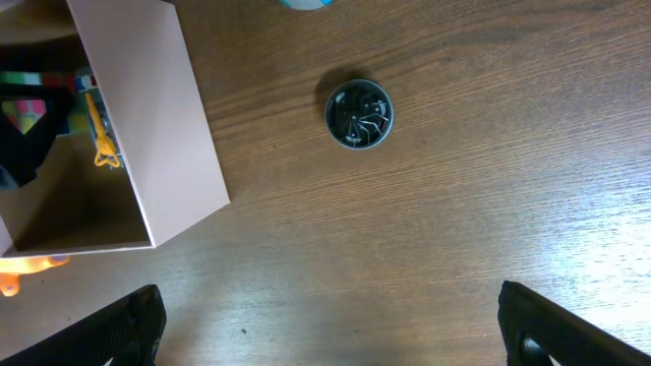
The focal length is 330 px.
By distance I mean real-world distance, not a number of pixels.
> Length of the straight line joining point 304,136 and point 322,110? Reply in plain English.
29 mm or so.
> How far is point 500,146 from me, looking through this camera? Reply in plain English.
It's about 253 mm away.
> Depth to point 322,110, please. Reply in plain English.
Close to 284 mm.
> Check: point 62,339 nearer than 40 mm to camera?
No
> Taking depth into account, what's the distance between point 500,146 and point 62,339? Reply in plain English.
Just about 273 mm.
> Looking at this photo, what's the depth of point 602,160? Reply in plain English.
Somewhere near 237 mm.
